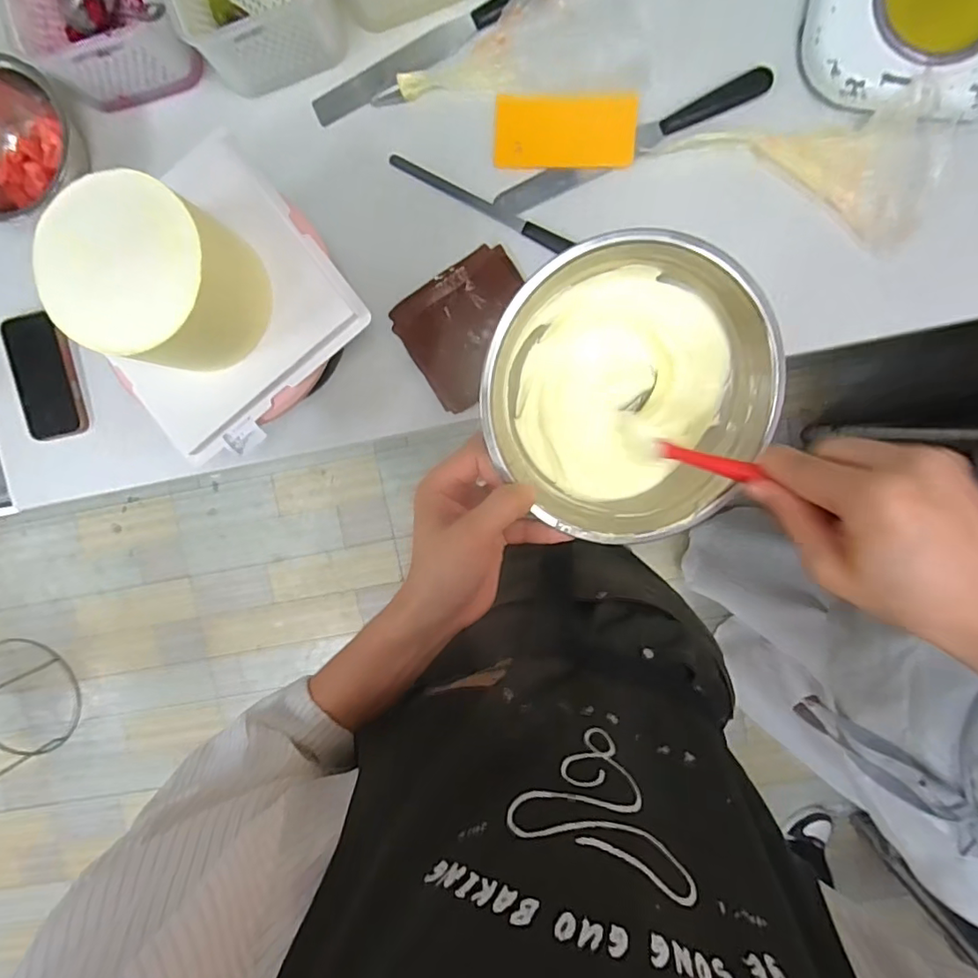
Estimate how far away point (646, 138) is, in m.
0.604
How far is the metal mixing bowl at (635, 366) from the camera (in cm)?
36.9
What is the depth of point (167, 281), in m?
0.396
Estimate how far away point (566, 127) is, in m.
0.616
